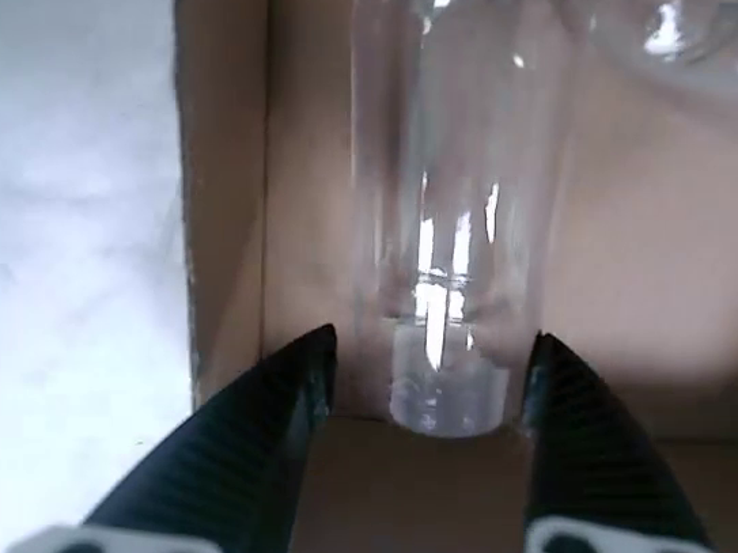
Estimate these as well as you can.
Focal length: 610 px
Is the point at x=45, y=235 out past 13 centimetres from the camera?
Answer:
yes
